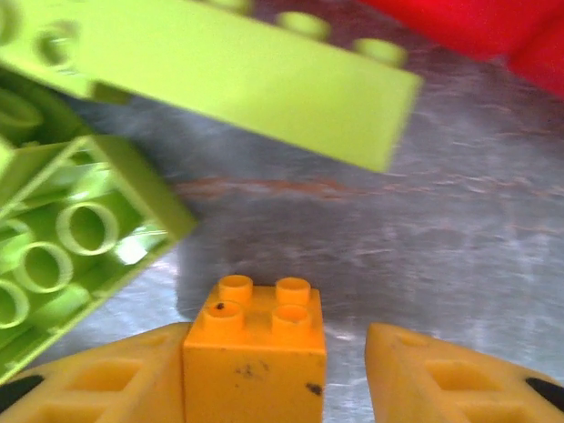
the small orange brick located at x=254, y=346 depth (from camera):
7.6 cm
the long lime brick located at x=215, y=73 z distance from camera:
6.6 cm
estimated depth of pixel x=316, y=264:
10.6 cm
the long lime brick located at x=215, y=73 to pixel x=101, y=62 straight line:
2.2 cm
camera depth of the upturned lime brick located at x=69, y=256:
8.6 cm
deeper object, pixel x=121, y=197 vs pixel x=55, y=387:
pixel x=121, y=197
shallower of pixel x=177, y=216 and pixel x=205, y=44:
pixel x=205, y=44
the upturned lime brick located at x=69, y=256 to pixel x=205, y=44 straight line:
6.0 cm
